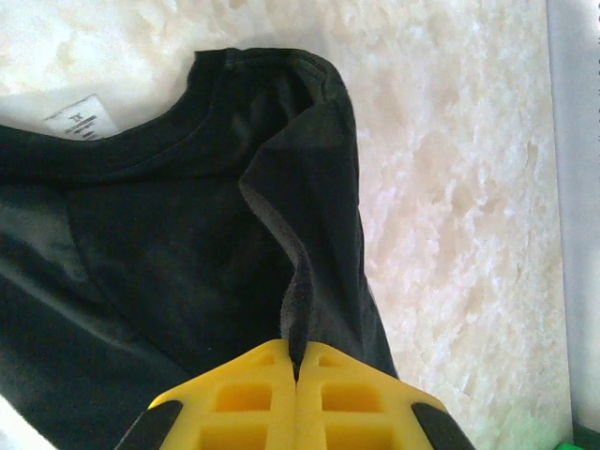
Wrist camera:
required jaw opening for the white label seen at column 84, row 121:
0.02 m
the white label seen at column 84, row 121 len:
0.03 m
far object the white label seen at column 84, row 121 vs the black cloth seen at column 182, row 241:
The black cloth
